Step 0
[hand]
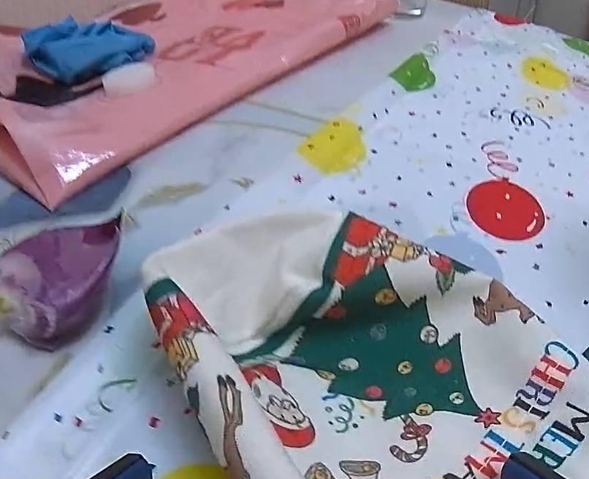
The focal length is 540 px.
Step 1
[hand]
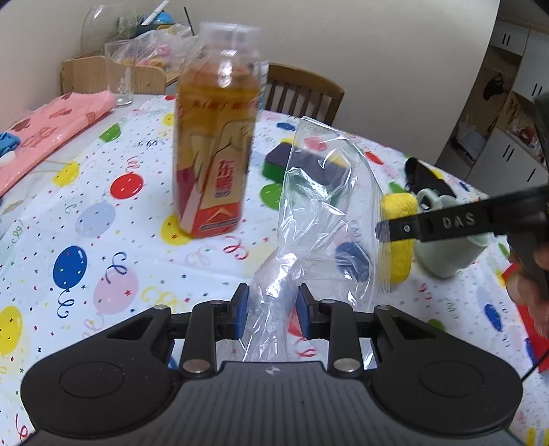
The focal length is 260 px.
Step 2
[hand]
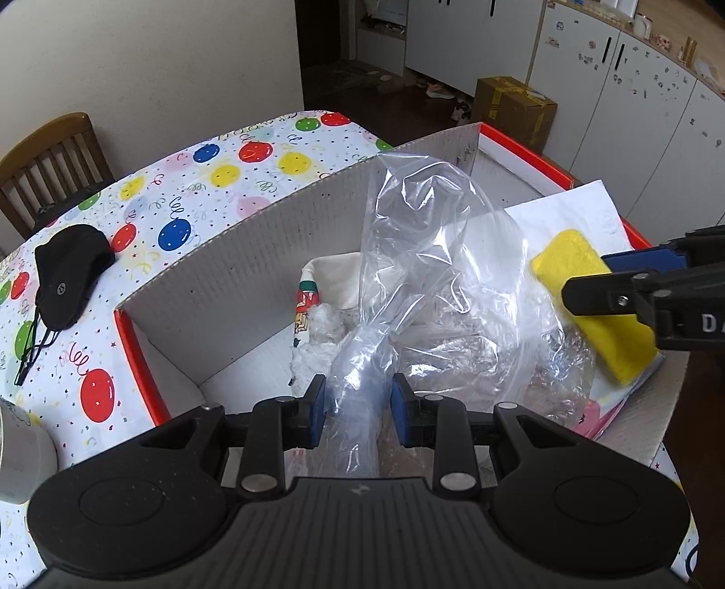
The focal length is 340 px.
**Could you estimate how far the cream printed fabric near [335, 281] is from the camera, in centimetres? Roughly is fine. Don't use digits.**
Twenty-three centimetres.

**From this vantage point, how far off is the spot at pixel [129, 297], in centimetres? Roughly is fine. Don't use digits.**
Fourteen centimetres.

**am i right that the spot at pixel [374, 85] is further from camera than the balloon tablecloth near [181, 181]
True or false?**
True.

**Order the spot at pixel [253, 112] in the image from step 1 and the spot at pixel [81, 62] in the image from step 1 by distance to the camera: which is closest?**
The spot at pixel [253, 112] in the image from step 1.

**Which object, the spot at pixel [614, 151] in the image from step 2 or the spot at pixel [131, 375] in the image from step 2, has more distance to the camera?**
The spot at pixel [614, 151] in the image from step 2.

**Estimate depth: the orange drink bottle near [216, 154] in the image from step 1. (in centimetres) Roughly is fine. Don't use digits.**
Eighteen centimetres.

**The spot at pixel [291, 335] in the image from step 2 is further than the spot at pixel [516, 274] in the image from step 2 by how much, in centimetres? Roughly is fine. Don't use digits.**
Eight centimetres.

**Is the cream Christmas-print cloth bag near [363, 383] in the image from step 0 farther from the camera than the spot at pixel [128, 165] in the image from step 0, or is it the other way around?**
The spot at pixel [128, 165] in the image from step 0.

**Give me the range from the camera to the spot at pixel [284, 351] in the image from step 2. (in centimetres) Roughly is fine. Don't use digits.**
Twenty-four centimetres.

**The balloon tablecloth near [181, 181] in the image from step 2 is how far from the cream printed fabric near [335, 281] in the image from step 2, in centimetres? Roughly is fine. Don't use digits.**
Twenty-seven centimetres.

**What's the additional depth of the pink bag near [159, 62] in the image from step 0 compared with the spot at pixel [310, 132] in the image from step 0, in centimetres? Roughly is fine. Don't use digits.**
Six centimetres.

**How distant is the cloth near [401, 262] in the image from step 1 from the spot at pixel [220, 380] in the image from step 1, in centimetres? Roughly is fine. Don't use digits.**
Twenty-one centimetres.

